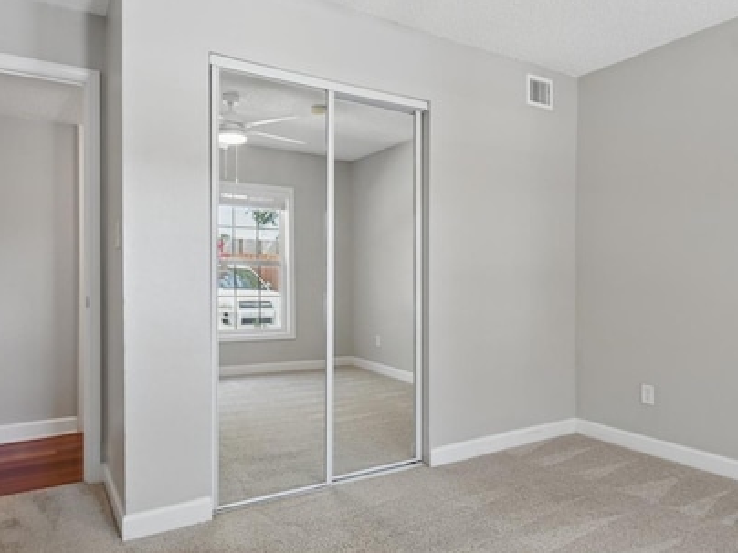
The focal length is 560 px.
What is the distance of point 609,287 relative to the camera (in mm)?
3744

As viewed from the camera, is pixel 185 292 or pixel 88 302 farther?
pixel 88 302

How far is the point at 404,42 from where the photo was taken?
3.15 m

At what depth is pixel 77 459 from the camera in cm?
341

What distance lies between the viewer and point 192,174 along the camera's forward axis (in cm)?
251

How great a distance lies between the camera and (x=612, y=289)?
3.72 meters

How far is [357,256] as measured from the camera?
3.19m

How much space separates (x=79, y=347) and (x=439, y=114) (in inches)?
117

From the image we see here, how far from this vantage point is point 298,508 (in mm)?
2681

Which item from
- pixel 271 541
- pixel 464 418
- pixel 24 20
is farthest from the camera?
pixel 464 418

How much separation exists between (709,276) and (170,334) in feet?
9.62

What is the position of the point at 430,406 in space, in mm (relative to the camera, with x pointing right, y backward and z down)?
(355, -3257, 751)

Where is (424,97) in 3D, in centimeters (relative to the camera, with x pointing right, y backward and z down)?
(33, -324, -105)

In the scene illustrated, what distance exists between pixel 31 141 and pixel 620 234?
13.4ft

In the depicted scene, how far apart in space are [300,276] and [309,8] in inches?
55.1

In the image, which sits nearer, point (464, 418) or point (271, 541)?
point (271, 541)

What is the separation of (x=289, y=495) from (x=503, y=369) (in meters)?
1.56

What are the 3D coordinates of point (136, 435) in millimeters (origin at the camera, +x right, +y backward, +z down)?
(-996, -2399, 677)

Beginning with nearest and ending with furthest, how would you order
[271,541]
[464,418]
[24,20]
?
[271,541] < [24,20] < [464,418]

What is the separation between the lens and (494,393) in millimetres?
3536

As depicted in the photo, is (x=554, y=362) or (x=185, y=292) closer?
(x=185, y=292)

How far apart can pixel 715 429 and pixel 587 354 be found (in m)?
0.90

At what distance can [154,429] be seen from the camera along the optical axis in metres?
2.43
